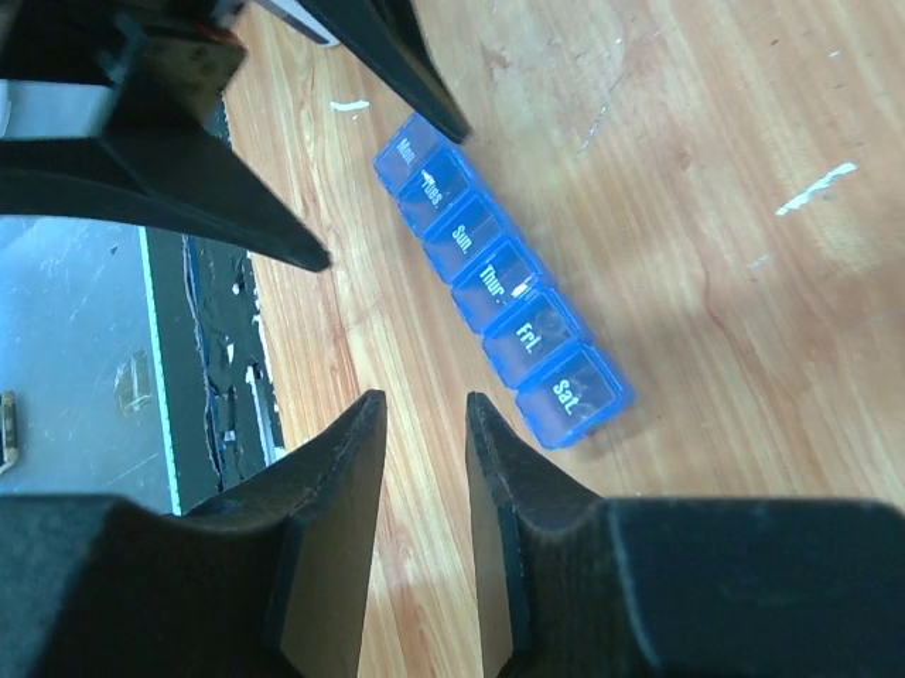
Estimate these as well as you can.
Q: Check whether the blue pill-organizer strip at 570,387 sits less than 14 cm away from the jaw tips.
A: Yes.
